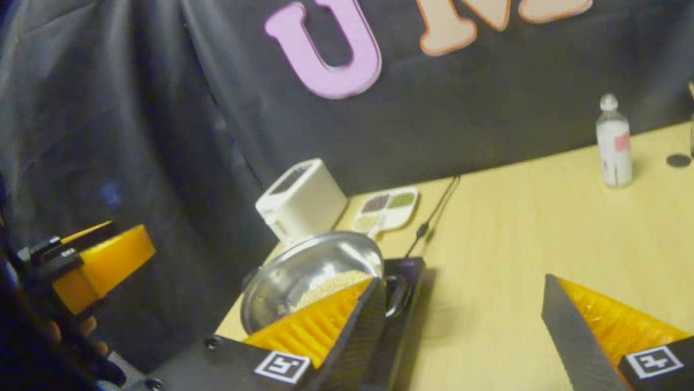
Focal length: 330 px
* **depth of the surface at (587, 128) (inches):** 21.5
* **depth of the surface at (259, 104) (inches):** 34.8
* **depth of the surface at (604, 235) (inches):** 14.7
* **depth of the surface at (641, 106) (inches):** 17.7
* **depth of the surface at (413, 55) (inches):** 24.8
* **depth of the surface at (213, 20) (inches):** 30.4
